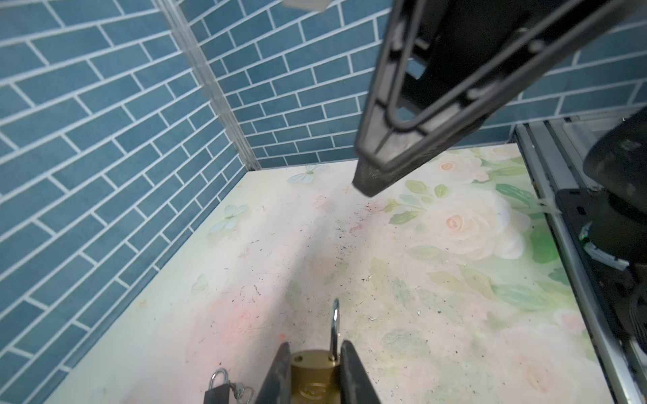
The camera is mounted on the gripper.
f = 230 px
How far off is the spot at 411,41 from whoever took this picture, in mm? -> 68
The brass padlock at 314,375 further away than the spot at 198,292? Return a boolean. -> False
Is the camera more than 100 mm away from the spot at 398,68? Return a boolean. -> False
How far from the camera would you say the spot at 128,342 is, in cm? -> 41.2
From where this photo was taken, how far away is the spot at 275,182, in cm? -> 64.9
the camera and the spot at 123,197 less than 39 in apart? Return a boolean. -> True
